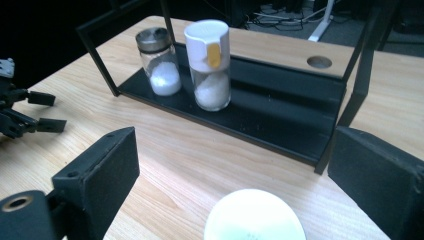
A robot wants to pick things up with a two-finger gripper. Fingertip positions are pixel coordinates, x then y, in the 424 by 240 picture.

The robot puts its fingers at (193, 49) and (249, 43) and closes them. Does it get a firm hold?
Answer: No

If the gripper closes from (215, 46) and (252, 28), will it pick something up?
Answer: No

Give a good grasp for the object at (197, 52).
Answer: [[180, 53], [236, 47]]

